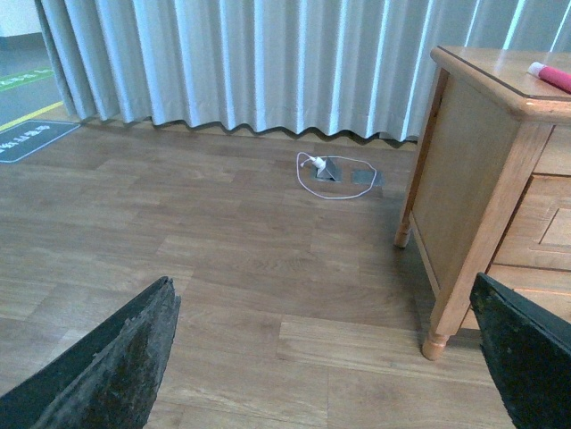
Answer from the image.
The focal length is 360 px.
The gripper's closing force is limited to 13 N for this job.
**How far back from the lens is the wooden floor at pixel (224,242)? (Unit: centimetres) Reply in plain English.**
Approximately 102.3 cm.

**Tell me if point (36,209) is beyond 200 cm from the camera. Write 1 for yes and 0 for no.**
0

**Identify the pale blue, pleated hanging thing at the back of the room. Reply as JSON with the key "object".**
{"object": "curtain"}

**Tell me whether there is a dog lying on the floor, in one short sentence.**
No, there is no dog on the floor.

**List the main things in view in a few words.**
Curtain, wooden cabinet, white cable, floor, pink object, gripper fingers

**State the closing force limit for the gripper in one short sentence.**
The closing force limit is 13 N.

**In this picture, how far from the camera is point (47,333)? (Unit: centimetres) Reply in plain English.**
About 74.7 cm.

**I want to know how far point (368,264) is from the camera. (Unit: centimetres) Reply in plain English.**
Approximately 96.3 cm.

